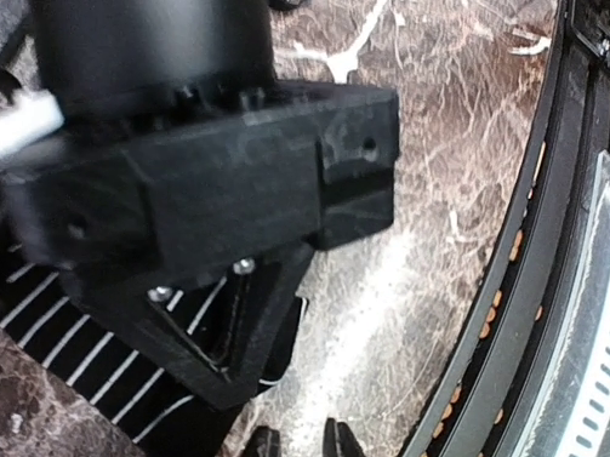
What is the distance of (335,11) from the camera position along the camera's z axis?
20.8cm

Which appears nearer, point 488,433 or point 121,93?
point 121,93

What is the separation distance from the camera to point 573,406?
0.581ft

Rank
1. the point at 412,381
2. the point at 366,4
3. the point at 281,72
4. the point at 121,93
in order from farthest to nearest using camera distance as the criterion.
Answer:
1. the point at 366,4
2. the point at 281,72
3. the point at 412,381
4. the point at 121,93

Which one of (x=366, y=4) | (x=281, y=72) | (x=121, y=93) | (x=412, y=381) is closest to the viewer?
(x=121, y=93)

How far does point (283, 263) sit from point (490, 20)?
0.244m

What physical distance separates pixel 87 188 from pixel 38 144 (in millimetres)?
22

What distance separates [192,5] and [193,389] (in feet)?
0.343

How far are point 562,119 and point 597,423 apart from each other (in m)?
0.190

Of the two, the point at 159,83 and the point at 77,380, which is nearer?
the point at 159,83

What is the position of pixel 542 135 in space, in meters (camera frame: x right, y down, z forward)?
(0.147, -0.056, 0.223)

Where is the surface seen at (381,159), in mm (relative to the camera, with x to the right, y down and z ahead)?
(13, -12, 70)

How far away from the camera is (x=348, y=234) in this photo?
76mm

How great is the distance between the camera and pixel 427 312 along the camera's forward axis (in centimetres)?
17.4

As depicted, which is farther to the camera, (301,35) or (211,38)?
(301,35)

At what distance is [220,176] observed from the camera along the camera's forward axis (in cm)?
5.7

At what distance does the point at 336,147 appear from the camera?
0.213ft

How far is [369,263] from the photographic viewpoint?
173 millimetres

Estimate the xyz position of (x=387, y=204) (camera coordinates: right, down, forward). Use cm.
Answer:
(1.6, -0.5, 7.9)

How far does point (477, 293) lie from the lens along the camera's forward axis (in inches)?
7.22

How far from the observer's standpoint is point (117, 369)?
0.450 ft

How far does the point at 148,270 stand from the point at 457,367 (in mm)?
155

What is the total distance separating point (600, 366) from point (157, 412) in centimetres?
23.0
